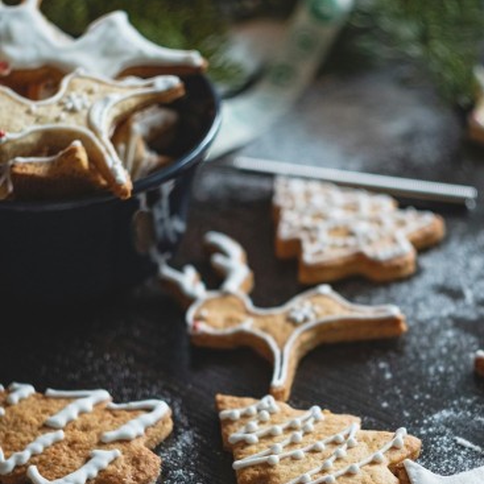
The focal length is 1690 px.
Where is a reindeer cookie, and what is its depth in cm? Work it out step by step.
Location: (271, 323)
Opposite edges: (165, 284), (400, 334)
Size in the image = sqrt((400 - 165)^2 + (334 - 284)^2) = 240 px
Physical size ≈ 8.9 cm
Distance from the camera = focal length * physical size / size in the image = 1690 * 8.9 / 240 = 62.7 cm
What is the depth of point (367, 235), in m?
0.657
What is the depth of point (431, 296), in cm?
64.5
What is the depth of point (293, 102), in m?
0.754
